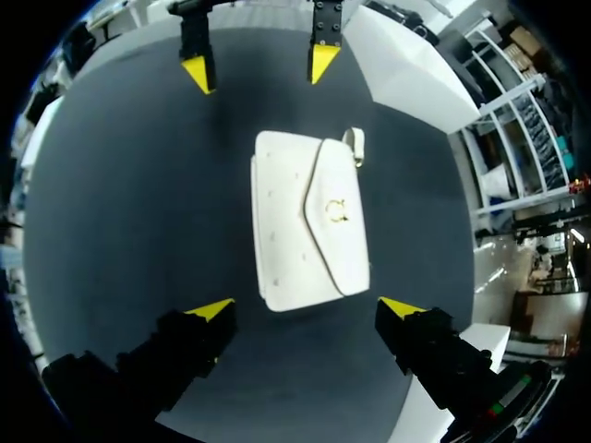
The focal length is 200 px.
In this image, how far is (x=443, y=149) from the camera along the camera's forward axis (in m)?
0.41

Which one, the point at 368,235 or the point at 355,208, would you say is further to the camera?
the point at 368,235

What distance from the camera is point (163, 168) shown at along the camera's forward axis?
219mm

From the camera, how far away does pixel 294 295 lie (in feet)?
0.64

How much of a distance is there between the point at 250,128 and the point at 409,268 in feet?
1.17

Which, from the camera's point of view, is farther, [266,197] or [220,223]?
[220,223]

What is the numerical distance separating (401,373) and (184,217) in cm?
47.8

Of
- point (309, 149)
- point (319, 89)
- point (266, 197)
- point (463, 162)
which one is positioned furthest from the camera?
point (463, 162)

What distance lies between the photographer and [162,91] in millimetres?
223

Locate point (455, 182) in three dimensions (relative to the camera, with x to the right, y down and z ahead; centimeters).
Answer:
(40.9, -12.9, 40.7)

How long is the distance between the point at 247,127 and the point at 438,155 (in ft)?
1.48

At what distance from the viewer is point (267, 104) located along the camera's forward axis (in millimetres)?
277

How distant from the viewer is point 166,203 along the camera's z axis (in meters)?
0.22

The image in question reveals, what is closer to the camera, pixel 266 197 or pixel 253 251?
pixel 266 197

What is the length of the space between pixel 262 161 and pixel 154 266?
19.7 centimetres

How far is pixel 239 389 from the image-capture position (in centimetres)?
20.7

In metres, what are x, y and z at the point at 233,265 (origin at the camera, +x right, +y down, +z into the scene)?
(-0.091, 0.045, 0.235)

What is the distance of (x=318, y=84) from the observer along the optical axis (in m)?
0.32

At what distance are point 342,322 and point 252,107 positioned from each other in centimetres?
36.7

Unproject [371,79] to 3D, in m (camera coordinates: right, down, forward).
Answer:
(0.154, -0.349, 0.338)

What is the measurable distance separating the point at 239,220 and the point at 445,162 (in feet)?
1.68

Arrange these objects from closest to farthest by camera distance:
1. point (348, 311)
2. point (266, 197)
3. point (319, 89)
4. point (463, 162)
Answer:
point (266, 197) < point (348, 311) < point (319, 89) < point (463, 162)

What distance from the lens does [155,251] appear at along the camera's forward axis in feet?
0.67
